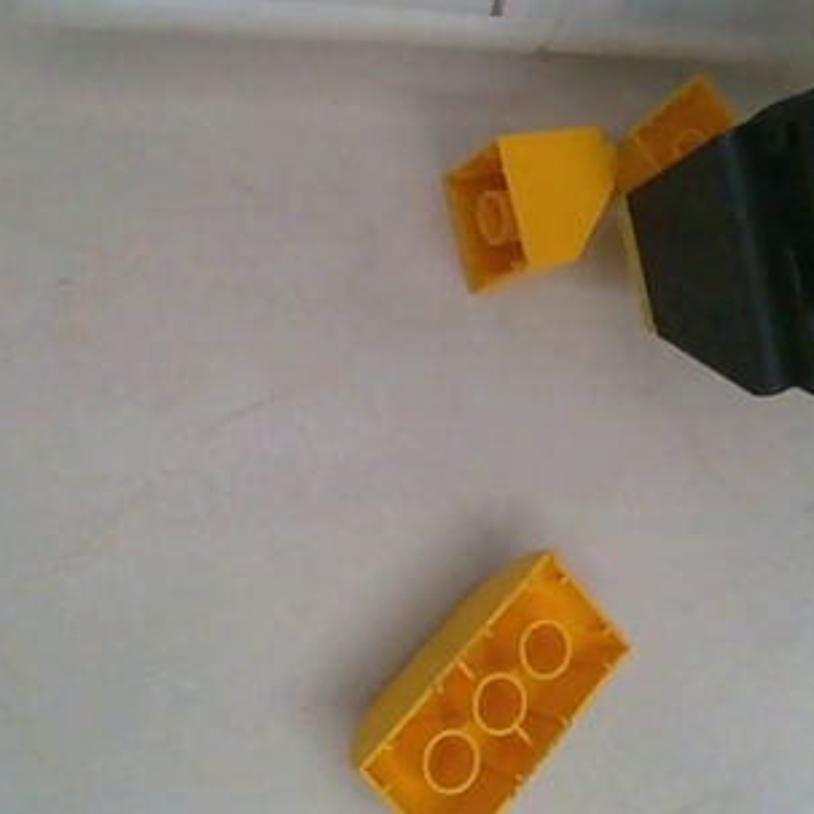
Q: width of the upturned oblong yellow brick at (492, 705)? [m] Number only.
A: 0.036
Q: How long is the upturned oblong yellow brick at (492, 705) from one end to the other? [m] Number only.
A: 0.063
